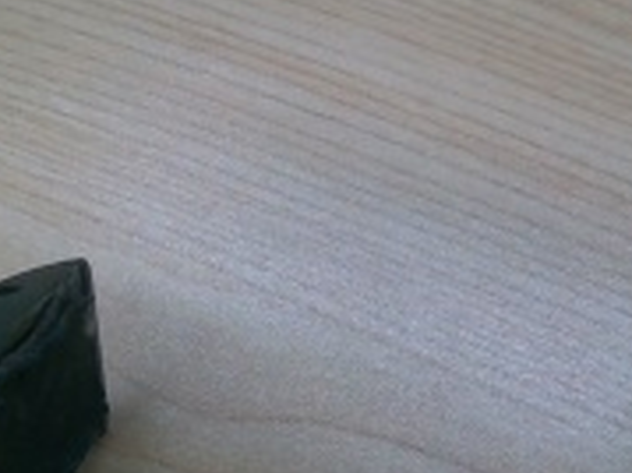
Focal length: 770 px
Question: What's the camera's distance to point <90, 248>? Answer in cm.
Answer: 11.5 cm

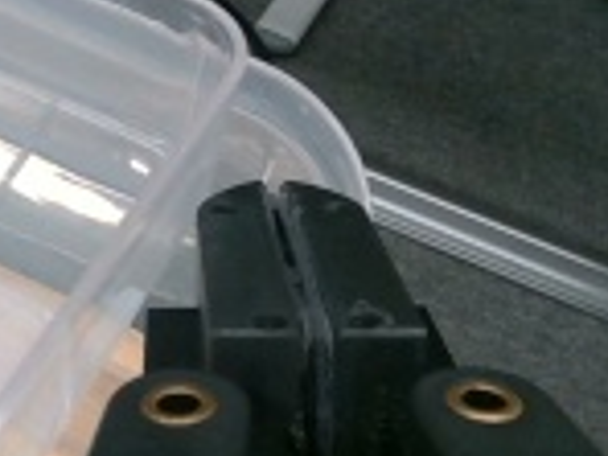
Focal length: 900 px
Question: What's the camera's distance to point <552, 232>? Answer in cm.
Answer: 122.8 cm

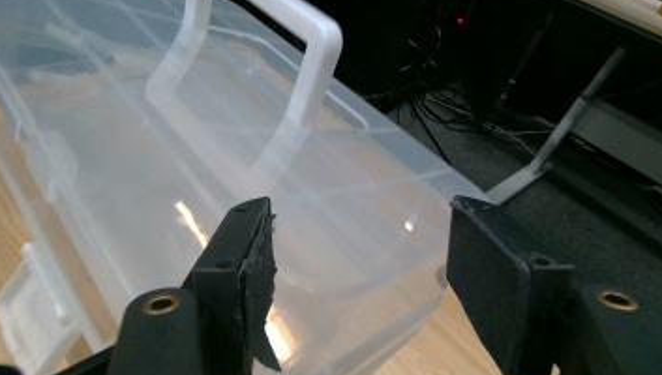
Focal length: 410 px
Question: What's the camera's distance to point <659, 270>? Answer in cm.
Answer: 142.1 cm

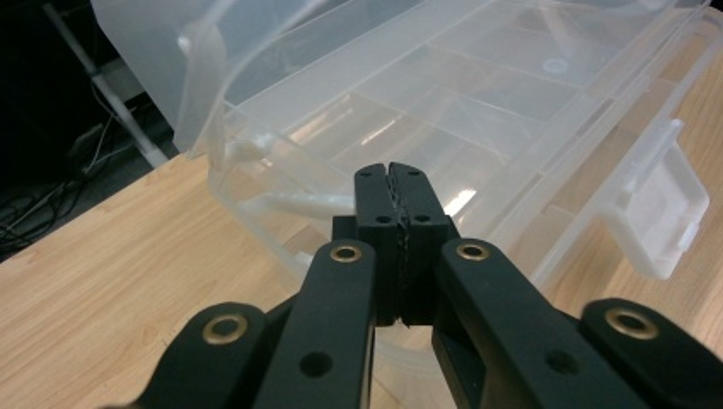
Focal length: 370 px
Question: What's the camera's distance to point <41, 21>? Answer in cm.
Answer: 119.7 cm

